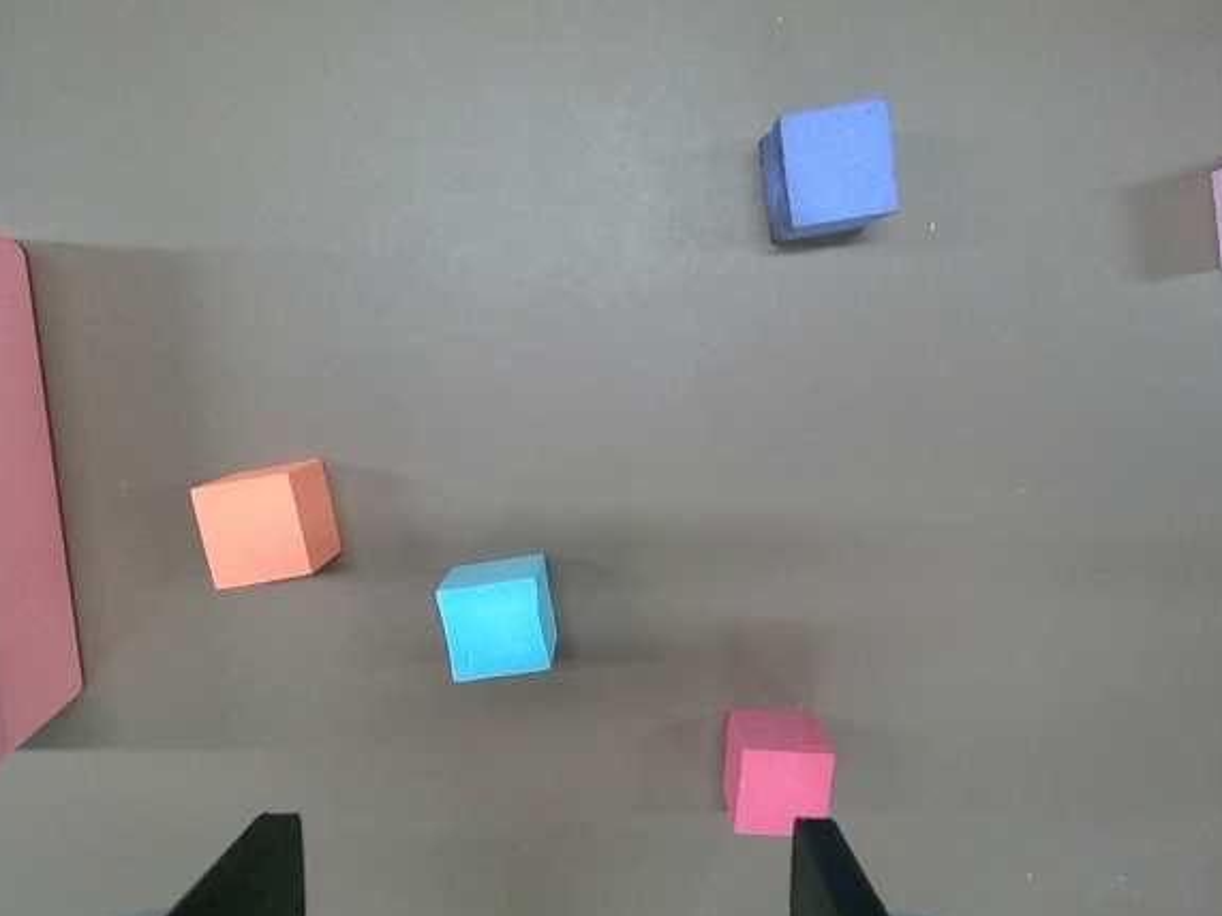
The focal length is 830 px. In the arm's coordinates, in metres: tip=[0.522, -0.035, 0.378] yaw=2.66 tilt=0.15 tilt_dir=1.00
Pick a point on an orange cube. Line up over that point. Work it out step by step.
Orange cube: pixel (266, 523)
Spot straight below the gripper: (595, 481)
Error right in the picture: about -0.191 m
Error up in the picture: about -0.010 m
Picture right, in the arm's axes = (cos(yaw), sin(yaw)) = (cos(2.66), sin(2.66)) = (-0.886, 0.463)
Picture up, in the arm's axes = (-sin(yaw), cos(yaw)) = (-0.463, -0.886)
Move = error right * picture right + error up * picture up = -0.191 * (-0.886, 0.463) + (-0.010) * (-0.463, -0.886) = (0.174, -0.080) m
Target = tip + move = (0.522, -0.035) + (0.174, -0.080) = (0.696, -0.115) m
Distance to move = sqrt(0.174^2 + (-0.080)^2) = 0.192 m
Lined up to begin with (within 0.02 m)? 0.192 >= 0.02, so no
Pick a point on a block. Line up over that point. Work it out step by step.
Block: pixel (822, 159)
Spot straight below the gripper: (595, 481)
Error right in the picture: about 0.127 m
Error up in the picture: about 0.185 m
Picture right, in the arm's axes = (cos(yaw), sin(yaw)) = (cos(2.66), sin(2.66)) = (-0.886, 0.463)
Picture up, in the arm's axes = (-sin(yaw), cos(yaw)) = (-0.463, -0.886)
Move = error right * picture right + error up * picture up = 0.127 * (-0.886, 0.463) + 0.185 * (-0.463, -0.886) = (-0.198, -0.105) m
Target = tip + move = (0.522, -0.035) + (-0.198, -0.105) = (0.324, -0.140) m
Distance to move = sqrt((-0.198)^2 + (-0.105)^2) = 0.224 m
Lined up to begin with (within 0.02 m)? 0.224 >= 0.02, so no
